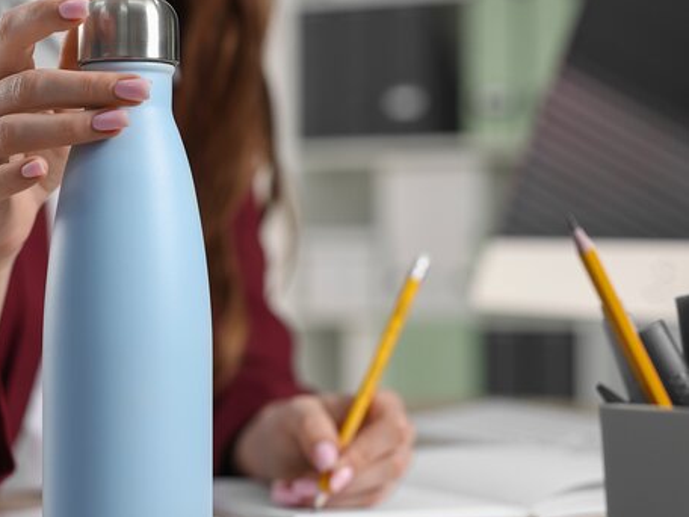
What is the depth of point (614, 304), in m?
0.82
